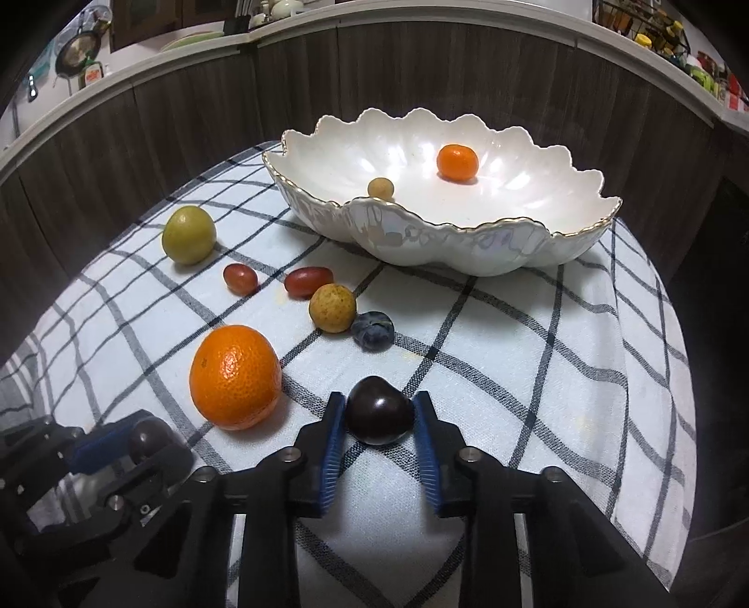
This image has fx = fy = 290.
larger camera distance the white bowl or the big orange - the white bowl
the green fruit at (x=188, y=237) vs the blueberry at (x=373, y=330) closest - the blueberry
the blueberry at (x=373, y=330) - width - 0.9 inches
